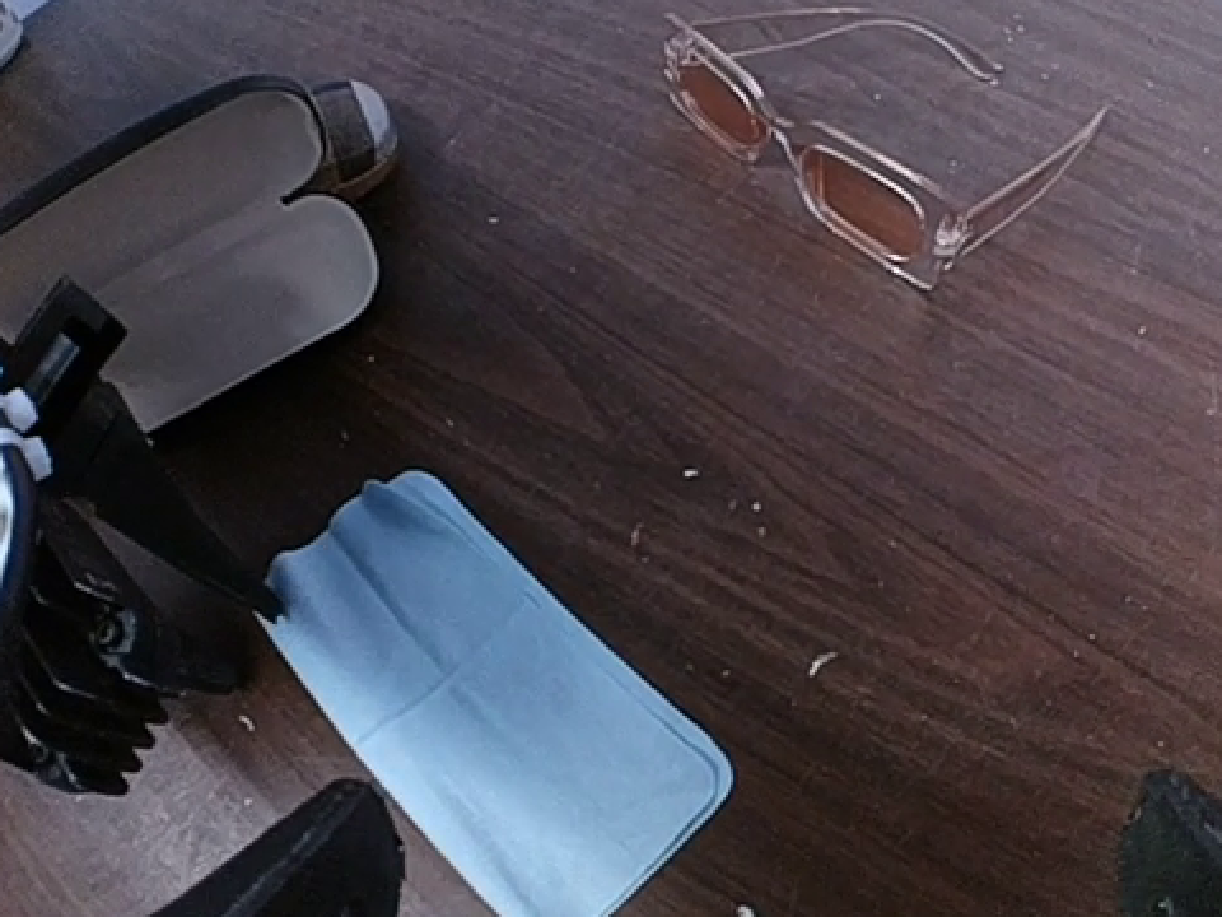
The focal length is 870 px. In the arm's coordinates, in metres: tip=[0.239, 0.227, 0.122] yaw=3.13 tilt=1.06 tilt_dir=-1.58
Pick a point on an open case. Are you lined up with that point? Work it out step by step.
Open case: at (171, 271)
Going straight down, the gripper lands at: (760, 887)
Gap right in the picture ≈ -0.205 m
Gap up in the picture ≈ 0.176 m
Picture right, in the arm's axes = (cos(yaw), sin(yaw)) = (cos(3.13), sin(3.13)) = (-1.000, 0.012)
Picture up, in the arm's axes = (-sin(yaw), cos(yaw)) = (-0.012, -1.000)
Move = gap right × picture right + gap up × picture up = -0.205 × (-1.000, 0.012) + 0.176 × (-0.012, -1.000) = (0.203, -0.178) m
New position = tip + move = (0.239, 0.227) + (0.203, -0.178) = (0.442, 0.049) m
Length of the move = √(0.203² + (-0.178)²) = 0.270 m
Lined up (within 0.02 m)? 0.270 ≥ 0.02, so no
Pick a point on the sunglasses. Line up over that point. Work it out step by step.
Sunglasses: at (849, 154)
Going straight down, the gripper lands at: (760, 887)
Gap right in the picture ≈ 0.033 m
Gap up in the picture ≈ 0.206 m
Picture right, in the arm's axes = (cos(yaw), sin(yaw)) = (cos(3.13), sin(3.13)) = (-1.000, 0.012)
Picture up, in the arm's axes = (-sin(yaw), cos(yaw)) = (-0.012, -1.000)
Move = gap right × picture right + gap up × picture up = 0.033 × (-1.000, 0.012) + 0.206 × (-0.012, -1.000) = (-0.035, -0.206) m
New position = tip + move = (0.239, 0.227) + (-0.035, -0.206) = (0.204, 0.021) m
Length of the move = √((-0.035)² + (-0.206)²) = 0.209 m
Lined up already (within 0.02 m)? 0.209 ≥ 0.02, so no
